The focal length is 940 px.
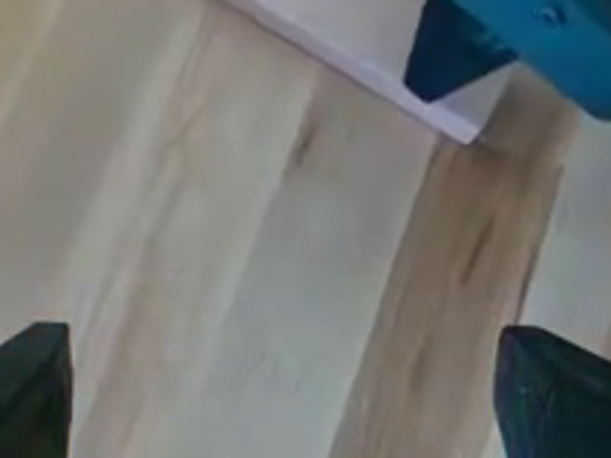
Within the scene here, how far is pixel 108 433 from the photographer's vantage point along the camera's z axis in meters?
0.276

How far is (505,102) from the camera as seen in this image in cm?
32.8

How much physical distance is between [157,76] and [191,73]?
0.012m

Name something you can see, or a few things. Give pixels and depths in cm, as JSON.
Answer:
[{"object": "pale wood bar", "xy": [301, 1], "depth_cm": 31.2}]

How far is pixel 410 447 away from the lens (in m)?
0.290

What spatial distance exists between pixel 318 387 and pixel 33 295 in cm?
9.3

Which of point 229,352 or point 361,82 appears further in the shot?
point 361,82

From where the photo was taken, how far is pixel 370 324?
0.981ft

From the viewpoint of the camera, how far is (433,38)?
11.26 inches

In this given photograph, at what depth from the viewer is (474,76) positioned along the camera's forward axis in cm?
29.3

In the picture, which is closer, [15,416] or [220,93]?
[15,416]

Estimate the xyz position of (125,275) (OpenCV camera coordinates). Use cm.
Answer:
(-5.7, 1.4, 29.0)

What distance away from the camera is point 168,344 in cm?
28.7

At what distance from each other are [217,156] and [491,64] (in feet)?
0.297

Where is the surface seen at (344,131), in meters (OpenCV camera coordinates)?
(0.012, -0.033, 0.315)

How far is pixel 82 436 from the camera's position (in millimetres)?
275

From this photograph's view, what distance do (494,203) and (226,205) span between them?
8.9cm
